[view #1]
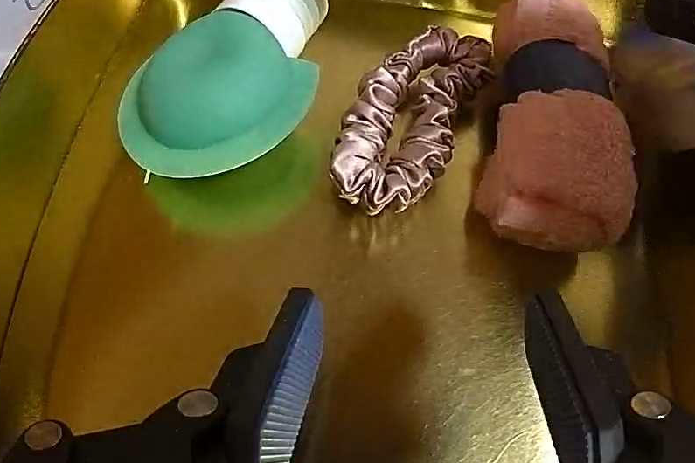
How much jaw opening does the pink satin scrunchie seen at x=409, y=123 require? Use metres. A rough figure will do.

0.04 meters

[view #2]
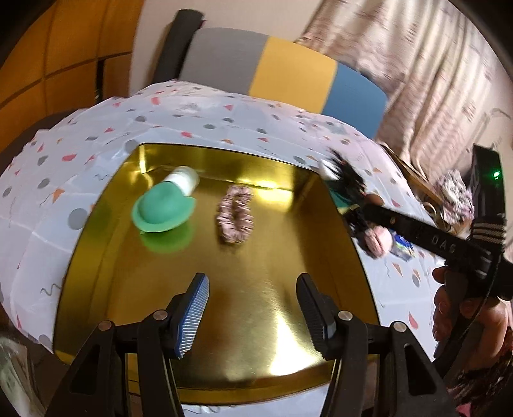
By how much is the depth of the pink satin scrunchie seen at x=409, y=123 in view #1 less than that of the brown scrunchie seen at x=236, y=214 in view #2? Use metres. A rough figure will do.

0.04 meters

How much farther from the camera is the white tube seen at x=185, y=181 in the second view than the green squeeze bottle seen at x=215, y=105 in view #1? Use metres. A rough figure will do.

0.06 meters

